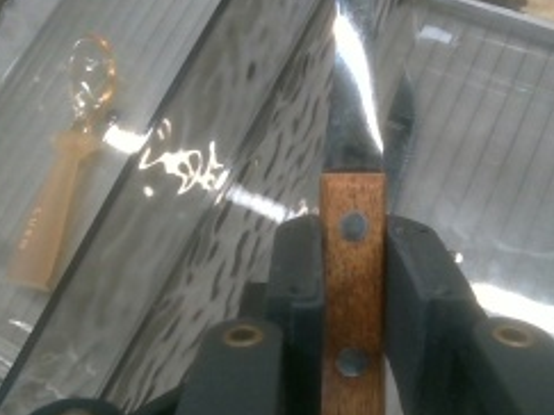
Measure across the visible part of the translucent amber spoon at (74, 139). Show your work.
Physical size ≈ 13.7 cm
Edge pixels: (32, 285), (103, 40)
Apparent size = √((103 − 32)² + (285 − 40)²) = 255 px
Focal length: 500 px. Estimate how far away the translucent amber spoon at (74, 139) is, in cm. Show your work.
Distance = focal length × physical size ÷ apparent size = 500 × 13.7 ÷ 255 = 26.9 cm
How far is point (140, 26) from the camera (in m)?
0.272
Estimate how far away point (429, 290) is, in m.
0.074
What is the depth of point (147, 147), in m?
0.166
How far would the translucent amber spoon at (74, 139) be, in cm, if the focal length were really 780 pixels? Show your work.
Distance = focal length × physical size ÷ apparent size = 780 × 13.7 ÷ 255 = 41.9 cm
